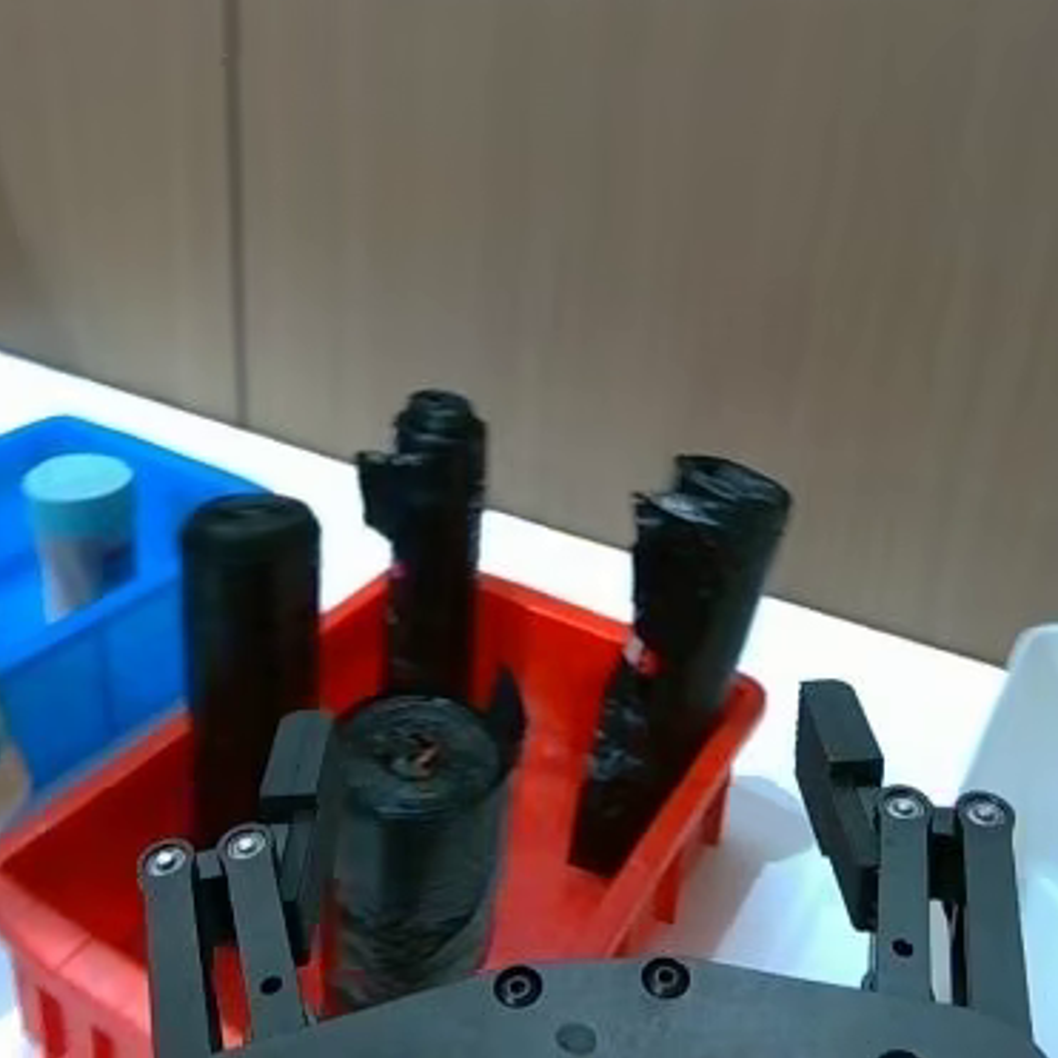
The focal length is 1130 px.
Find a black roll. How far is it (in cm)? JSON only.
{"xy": [246, 546], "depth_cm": 34.5}
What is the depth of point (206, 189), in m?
0.740
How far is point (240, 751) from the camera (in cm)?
36.7
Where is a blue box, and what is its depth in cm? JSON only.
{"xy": [81, 677], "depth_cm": 46.1}
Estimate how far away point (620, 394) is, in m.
0.653
